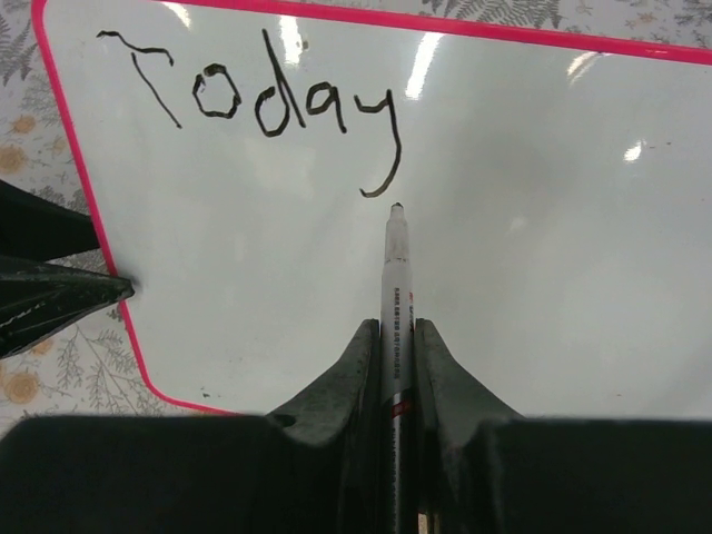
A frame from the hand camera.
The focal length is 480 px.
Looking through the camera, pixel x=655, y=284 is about 23.9 centimetres away.
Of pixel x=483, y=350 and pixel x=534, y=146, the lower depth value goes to pixel x=534, y=146.
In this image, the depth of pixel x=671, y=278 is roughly 23.5 centimetres.
